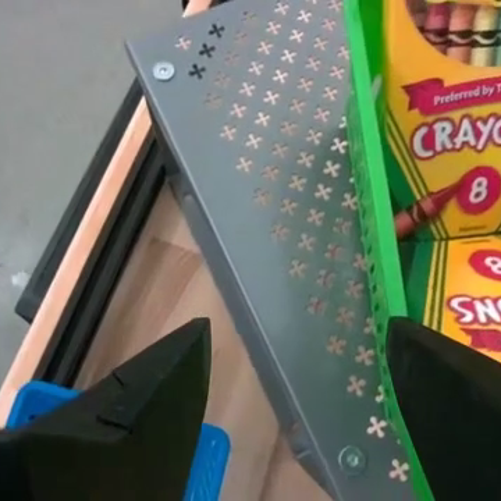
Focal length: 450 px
On screen, relative to the blue bin at x=42, y=395, is the matt grey perforated metal rack at x=244, y=70 up or down?
A) up B) down
A) up
Given that the matt grey perforated metal rack at x=244, y=70 won't move, must the blue bin at x=42, y=395 go left or right to reach it?
A) right B) left
A) right
